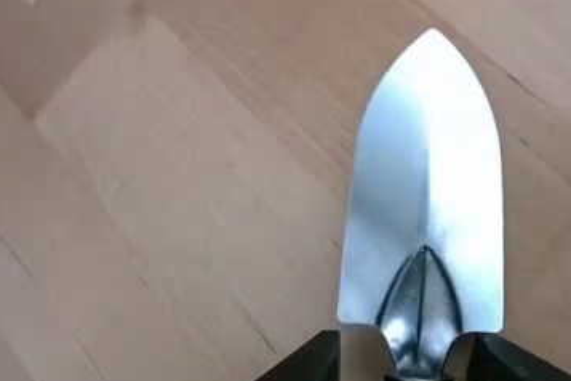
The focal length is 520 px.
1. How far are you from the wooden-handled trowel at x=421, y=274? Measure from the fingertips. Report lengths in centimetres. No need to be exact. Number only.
2
